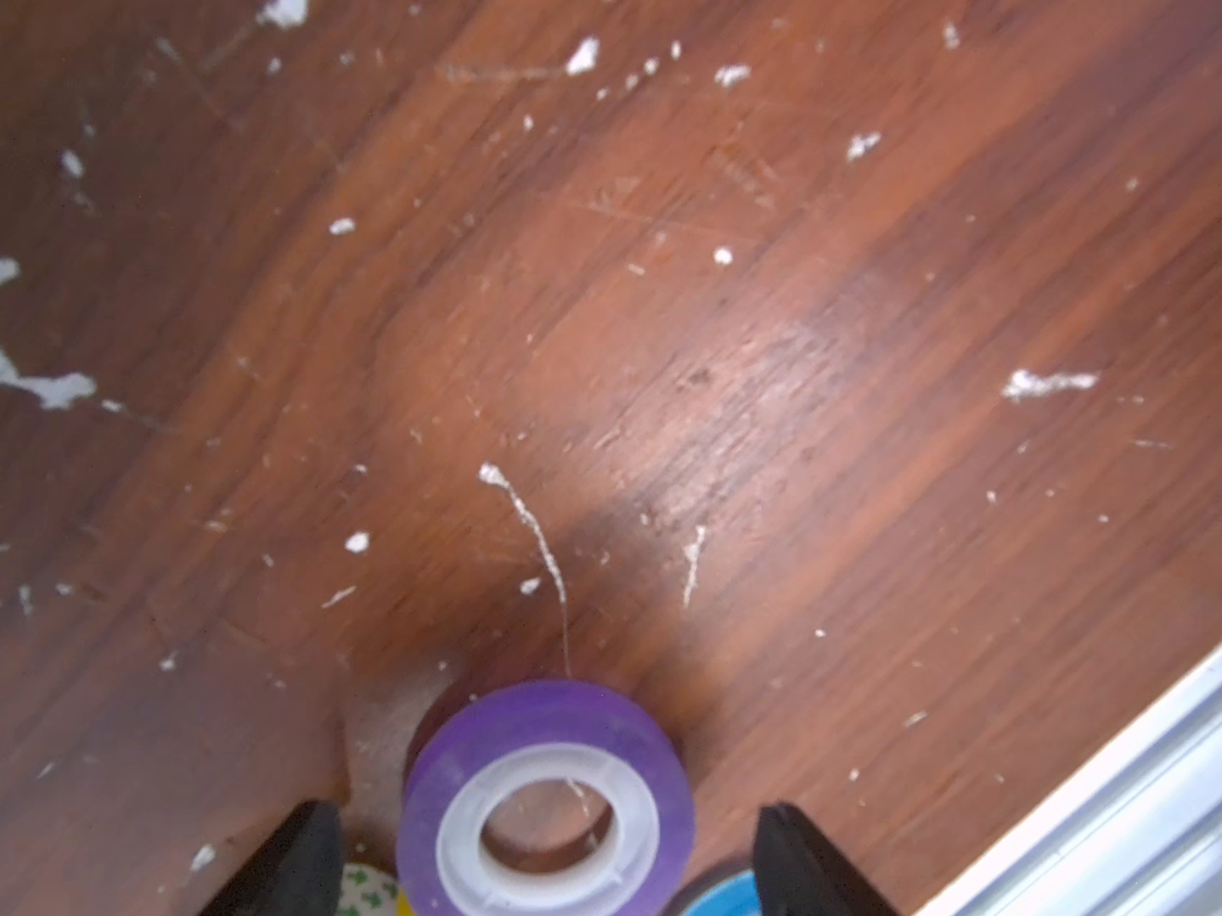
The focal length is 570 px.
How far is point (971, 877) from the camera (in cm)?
12.9
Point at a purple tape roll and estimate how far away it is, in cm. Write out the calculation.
Position in the image: (543, 729)
Endpoints: (402, 819), (693, 819)
Size in pixels = 693 - 402 = 291 px
Real size: about 5.2 cm
Distance from the camera = focal length * real size / size in pixels = 570 * 5.2 / 291 = 10.2 cm
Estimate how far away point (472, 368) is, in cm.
8.7
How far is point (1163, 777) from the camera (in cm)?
13.0
